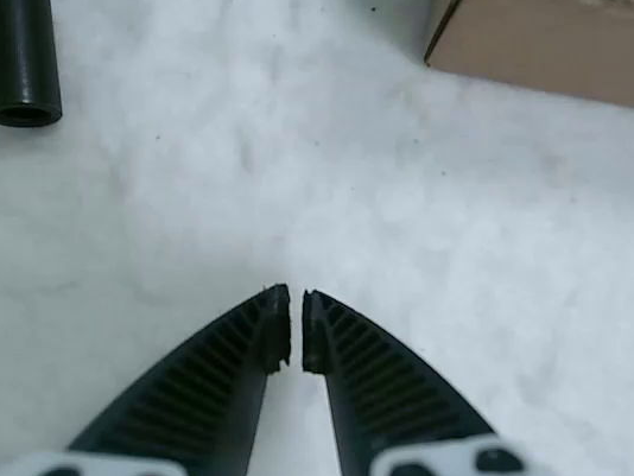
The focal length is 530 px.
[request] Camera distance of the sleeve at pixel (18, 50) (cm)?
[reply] ~14 cm
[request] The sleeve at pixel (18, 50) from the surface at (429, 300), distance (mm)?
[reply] ~127 mm
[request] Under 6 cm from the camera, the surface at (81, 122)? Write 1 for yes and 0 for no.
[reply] 0
